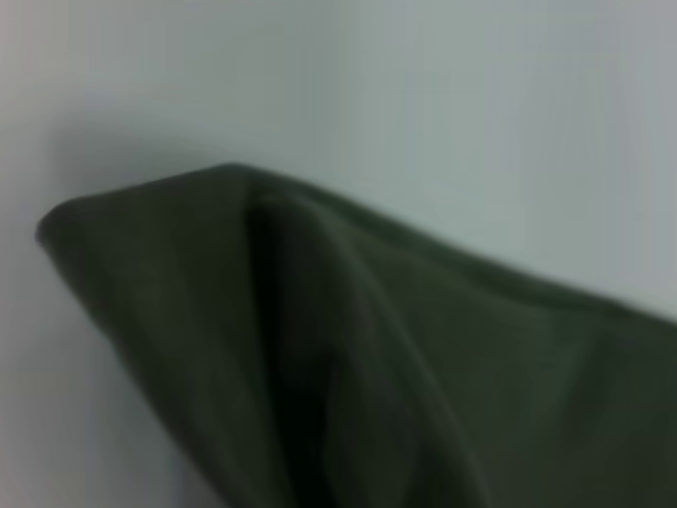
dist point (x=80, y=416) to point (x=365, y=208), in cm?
10.7 cm.
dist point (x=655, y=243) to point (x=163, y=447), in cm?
23.3 cm.
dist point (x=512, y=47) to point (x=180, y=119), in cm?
14.7 cm.
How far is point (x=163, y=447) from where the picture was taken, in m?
0.223 m.
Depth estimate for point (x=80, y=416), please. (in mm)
210 mm.
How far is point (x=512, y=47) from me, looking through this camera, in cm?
34.0 cm.
